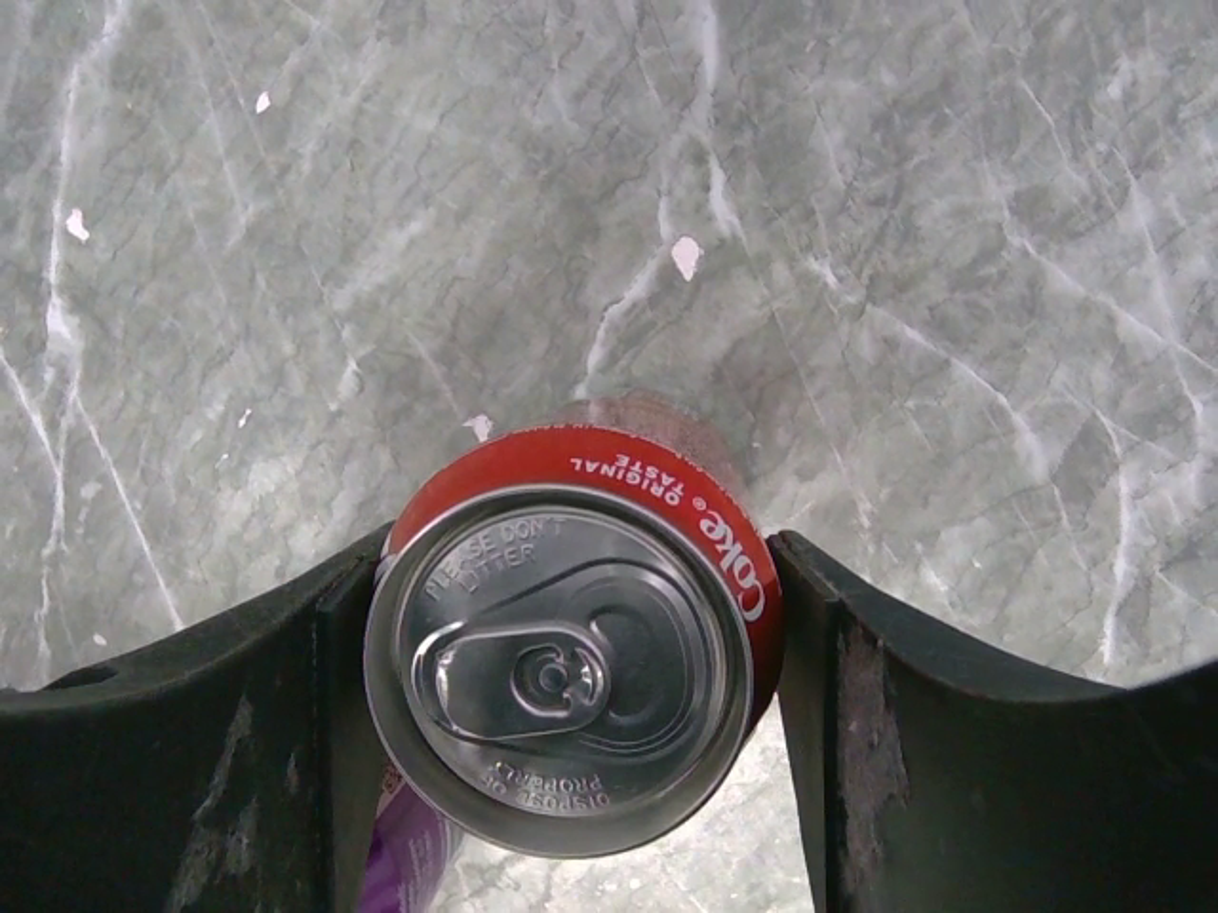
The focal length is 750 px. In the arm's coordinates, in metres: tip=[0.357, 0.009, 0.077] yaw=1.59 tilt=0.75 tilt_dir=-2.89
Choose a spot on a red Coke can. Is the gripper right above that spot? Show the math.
Red Coke can: at (562, 666)
Where the gripper would land: (607, 535)
Offset right in the image ≈ 0.003 m
Offset up in the image ≈ -0.008 m
Image right, in the arm's axes = (cos(yaw), sin(yaw)) = (cos(1.59), sin(1.59)) = (-0.019, 1.000)
Image up, in the arm's axes = (-sin(yaw), cos(yaw)) = (-1.000, -0.019)
Move = offset right × image right + offset up × image up = 0.003 × (-0.019, 1.000) + (-0.008) × (-1.000, -0.019) = (0.008, 0.003) m
Target = tip + move = (0.357, 0.009) + (0.008, 0.003) = (0.365, 0.012) m
Distance to move = √(0.008² + 0.003²) = 0.009 m
Lined up (within 0.02 m)? 0.009 < 0.02, so yes
